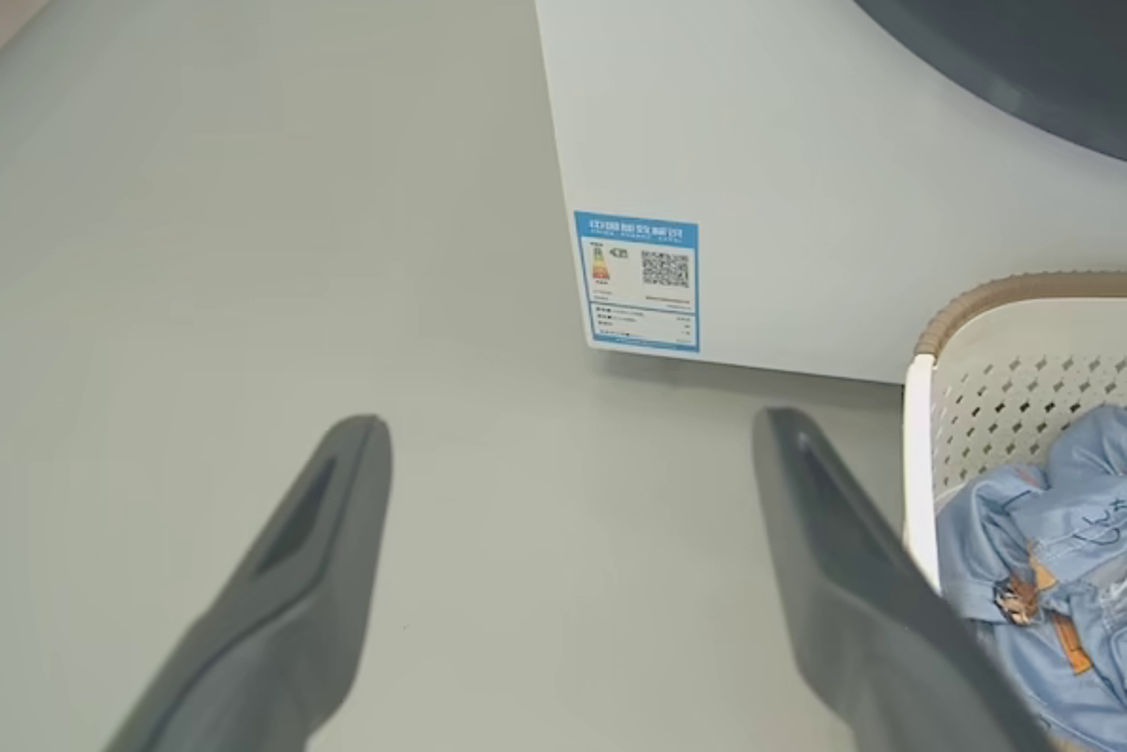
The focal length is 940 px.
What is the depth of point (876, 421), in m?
0.49
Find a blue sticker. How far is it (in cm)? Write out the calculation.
Position in the image: (635, 249)
Edge pixels: (584, 282), (697, 282)
Size in pixels = 697 - 584 = 113 px
Physical size ≈ 5.8 cm
Depth = focal length · physical size / size in pixels = 940 · 5.8 / 113 = 48.2 cm
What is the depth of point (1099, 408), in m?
0.40
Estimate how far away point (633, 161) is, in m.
0.41
